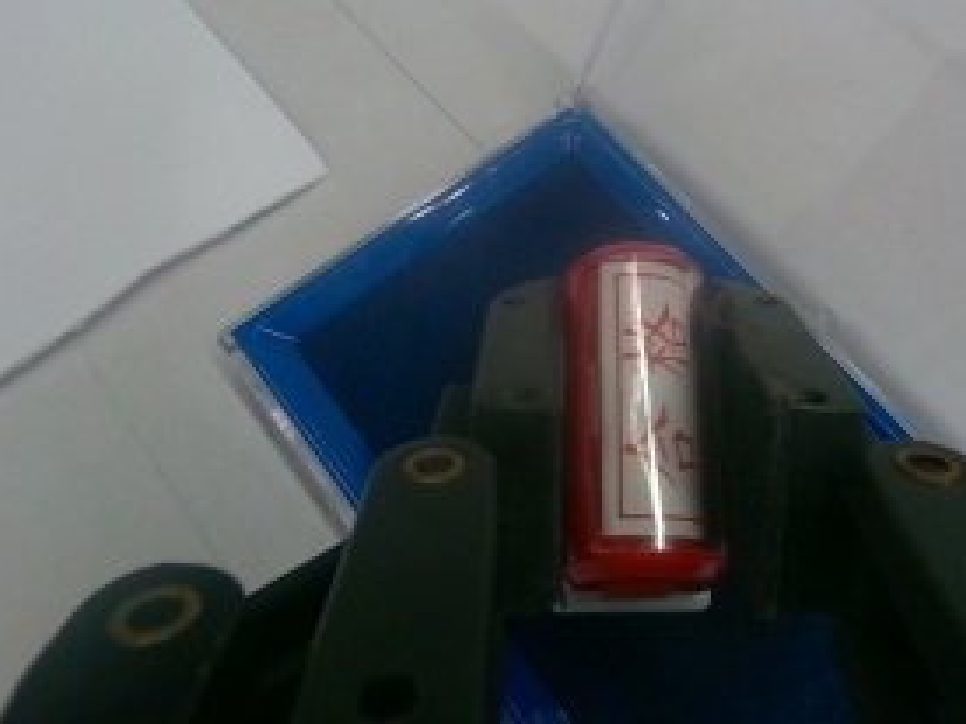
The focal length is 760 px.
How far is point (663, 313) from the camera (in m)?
0.09
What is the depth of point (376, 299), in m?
0.14
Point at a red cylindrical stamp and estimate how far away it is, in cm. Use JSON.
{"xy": [645, 557], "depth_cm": 8.1}
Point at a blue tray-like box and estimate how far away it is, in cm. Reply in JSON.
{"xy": [351, 351], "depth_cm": 13.8}
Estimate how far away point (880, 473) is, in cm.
6.8
